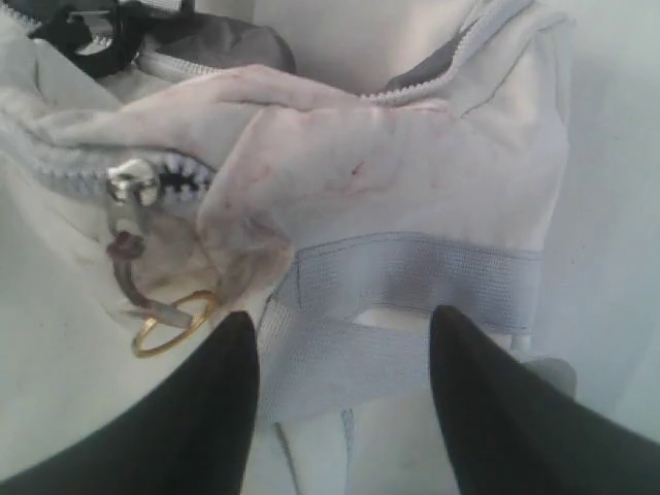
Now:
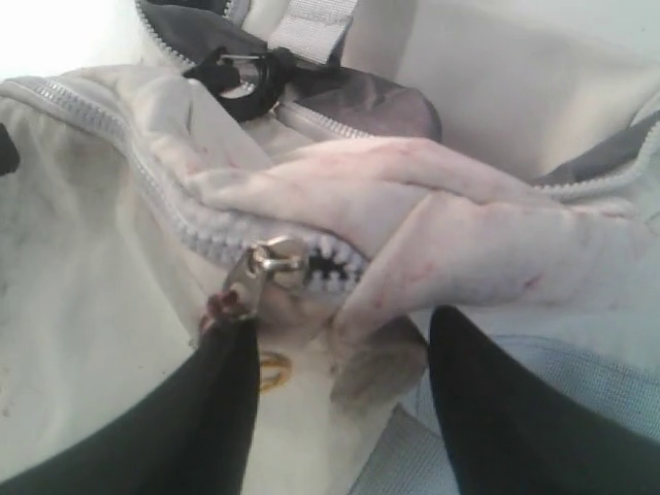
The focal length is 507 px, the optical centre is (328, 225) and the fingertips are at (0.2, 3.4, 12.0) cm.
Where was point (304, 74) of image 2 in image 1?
[160, 24]
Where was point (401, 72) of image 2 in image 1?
[255, 13]
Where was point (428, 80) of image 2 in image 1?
[280, 18]
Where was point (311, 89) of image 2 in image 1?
[169, 37]
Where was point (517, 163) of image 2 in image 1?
[367, 84]
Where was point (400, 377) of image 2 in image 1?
[270, 272]
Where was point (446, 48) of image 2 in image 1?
out of view
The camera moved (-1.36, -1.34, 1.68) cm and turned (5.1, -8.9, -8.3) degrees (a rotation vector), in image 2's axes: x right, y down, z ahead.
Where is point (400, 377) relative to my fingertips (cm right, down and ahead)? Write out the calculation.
Match in image 1: (270, 272)
Lens distortion: small
Corrected for the turn = (270, 272) rotated by (-5.1, 8.9, 8.3) degrees = (339, 314)
Parallax in y = 314 − 377 = -63 px
Pixels from centre = 314 − 225 = 89 px
Depth = (focal length × move down − pixels from centre × move ahead) / parallax = (507 × (-1.34) − 89 × 1.68) / (-63) = (-679.38 − 149.52) / (-63) = -828.9 / (-63) = 13.2 cm
Right of the camera = (x − centre x) × depth / focal length = (400 − 328) × 13.2 / 507 = 1.9 cm
Down from the camera = (y − centre y) × depth / focal length = (377 − 225) × 13.2 / 507 = 4.0 cm
From the fingertips = (right, down, depth) − fingertips = (1.9, 4.0, 13.2) − (0.2, 3.4, 12.0) = (1.7, 0.6, 1.2) cm
Would the fingertips close on that exact spot? maybe
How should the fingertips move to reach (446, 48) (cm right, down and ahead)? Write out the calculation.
Match in image 1: out of view, so can't triangulate
Estimated depth ≈ 24.1 cm
Right of the camera ≈ 5.5 cm
Down from the camera ≈ -8.3 cm
From the fingertips = (right, down, depth) − fingertips = (5.5, -8.3, 24.1) − (0.2, 3.4, 12.0) = (5.3, -11.7, 12.1) cm
Would the fingertips close on that exact spot? no
